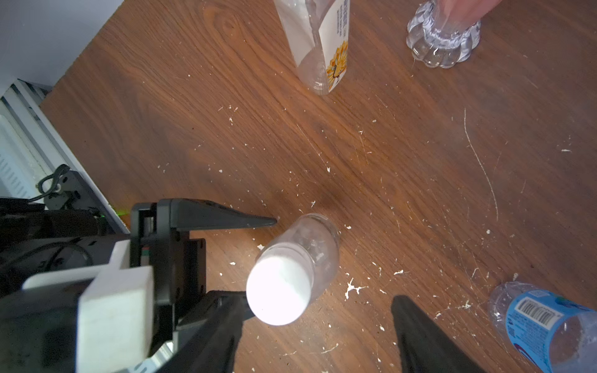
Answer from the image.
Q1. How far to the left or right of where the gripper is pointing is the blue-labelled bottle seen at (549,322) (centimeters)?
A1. right by 21.5

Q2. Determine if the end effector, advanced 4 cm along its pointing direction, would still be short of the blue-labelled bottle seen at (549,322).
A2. yes

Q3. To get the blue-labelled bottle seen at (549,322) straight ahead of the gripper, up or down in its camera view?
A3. down

